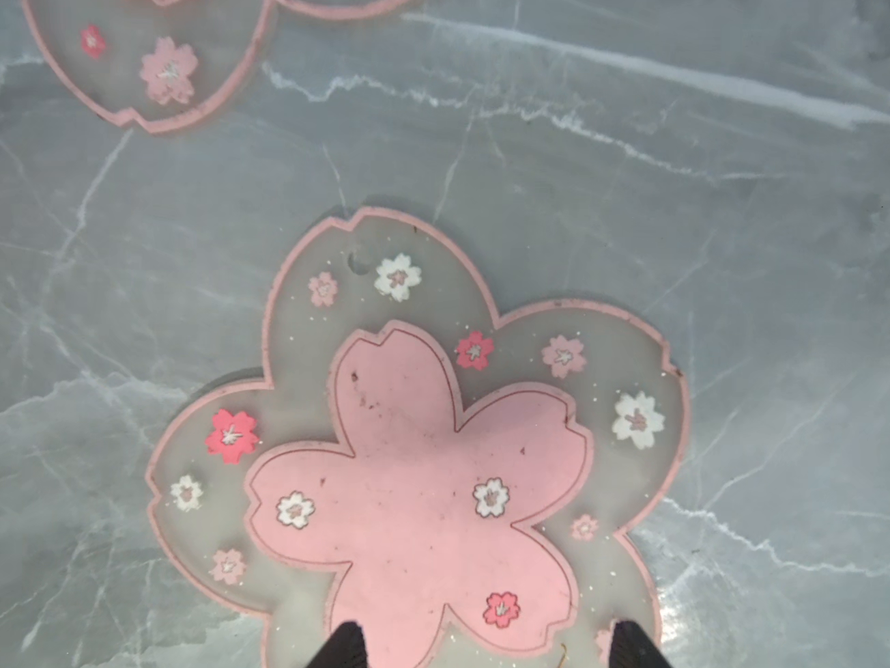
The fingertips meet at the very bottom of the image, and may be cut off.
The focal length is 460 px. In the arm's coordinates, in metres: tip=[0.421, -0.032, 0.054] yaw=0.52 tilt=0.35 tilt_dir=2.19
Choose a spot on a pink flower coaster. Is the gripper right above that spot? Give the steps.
Pink flower coaster: pixel (418, 488)
Going straight down, the gripper lands at: (496, 552)
Error right in the image ~ -0.023 m
Error up in the image ~ 0.018 m
Image right, in the arm's axes = (cos(yaw), sin(yaw)) = (cos(0.52), sin(0.52)) = (0.868, 0.497)
Image up, in the arm's axes = (-sin(yaw), cos(yaw)) = (-0.497, 0.868)
Move = error right * image right + error up * image up = -0.023 * (0.868, 0.497) + 0.018 * (-0.497, 0.868) = (-0.029, 0.004) m
Goal = tip + move = (0.421, -0.032) + (-0.029, 0.004) = (0.392, -0.028) m
Length of the move = sqrt((-0.029)**2 + 0.004**2) = 0.029 m
Lined up (within 0.02 m)? 0.029 >= 0.02, so no
